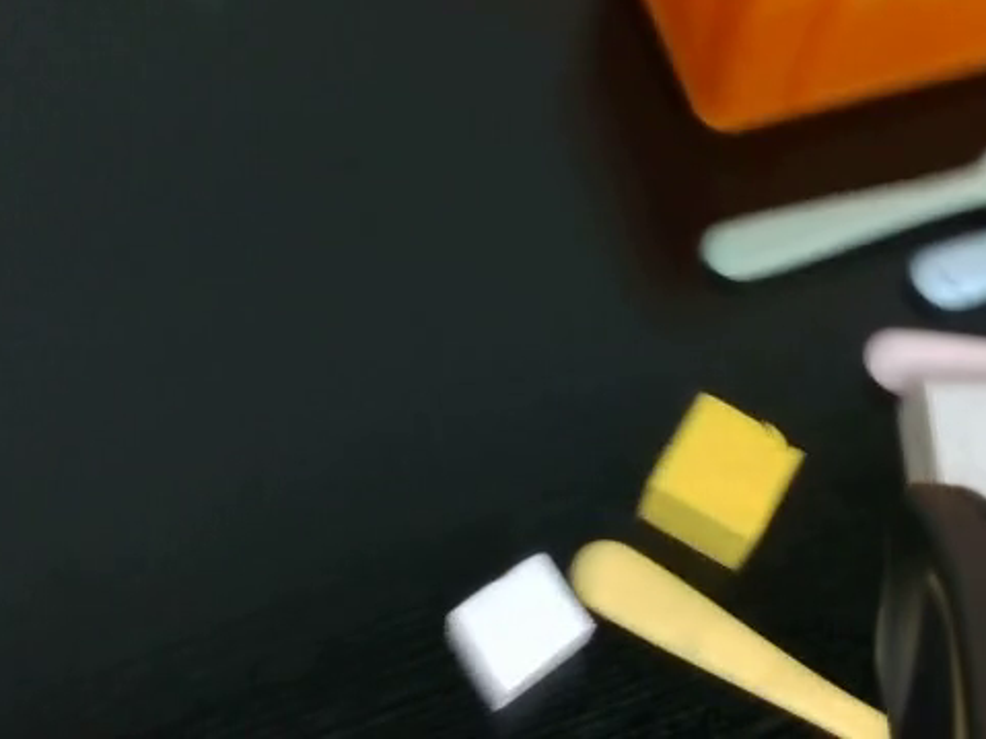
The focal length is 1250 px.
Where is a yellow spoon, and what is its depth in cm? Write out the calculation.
Position in the image: (715, 643)
Edges: (715, 676), (744, 624)
Apparent span = √((744 - 715)² + (676 - 624)²) = 60 px
Actual span ≈ 1.8 cm
Depth = focal length · actual span / apparent span = 1250 · 1.8 / 60 = 37.5 cm
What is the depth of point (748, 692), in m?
0.379
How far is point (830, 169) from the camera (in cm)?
48.3
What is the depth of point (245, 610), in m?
0.376
